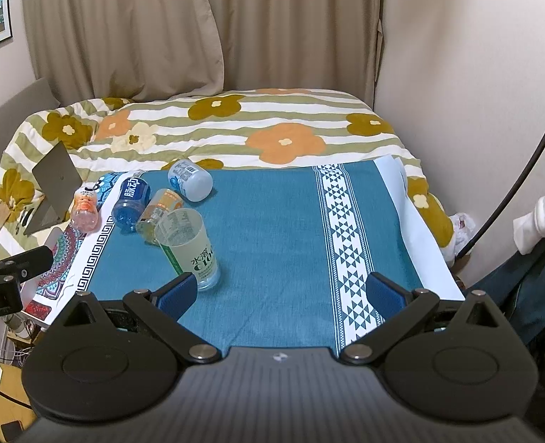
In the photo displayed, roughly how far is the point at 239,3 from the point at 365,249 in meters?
1.388

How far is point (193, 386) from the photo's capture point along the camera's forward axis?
4.6 cm

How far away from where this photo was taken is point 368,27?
3.563 feet

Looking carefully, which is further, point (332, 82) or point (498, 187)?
point (332, 82)

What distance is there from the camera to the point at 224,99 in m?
1.168

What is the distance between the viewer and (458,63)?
624 mm

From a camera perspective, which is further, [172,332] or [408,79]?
[408,79]

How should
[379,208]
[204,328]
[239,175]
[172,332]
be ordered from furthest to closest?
[239,175] → [379,208] → [204,328] → [172,332]

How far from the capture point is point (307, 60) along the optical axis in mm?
1302

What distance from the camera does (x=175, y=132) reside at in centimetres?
104.3

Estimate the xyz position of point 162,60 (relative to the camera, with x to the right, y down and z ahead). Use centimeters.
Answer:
(-63.3, -90.7, 119.9)

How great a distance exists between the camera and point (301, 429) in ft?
0.117

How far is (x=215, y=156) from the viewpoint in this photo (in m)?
0.904

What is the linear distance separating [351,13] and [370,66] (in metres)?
0.331

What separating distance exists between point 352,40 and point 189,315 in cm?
154.3

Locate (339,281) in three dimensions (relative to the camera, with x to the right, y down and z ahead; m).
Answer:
(0.095, 0.086, 0.361)

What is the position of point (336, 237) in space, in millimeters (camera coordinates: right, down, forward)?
(103, 27, 415)

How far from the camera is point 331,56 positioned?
1.279 m

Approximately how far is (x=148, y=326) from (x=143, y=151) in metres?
1.078

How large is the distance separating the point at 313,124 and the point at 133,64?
1172mm

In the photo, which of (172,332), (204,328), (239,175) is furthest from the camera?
(239,175)

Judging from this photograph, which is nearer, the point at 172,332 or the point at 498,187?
the point at 172,332

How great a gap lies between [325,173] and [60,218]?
0.828 m
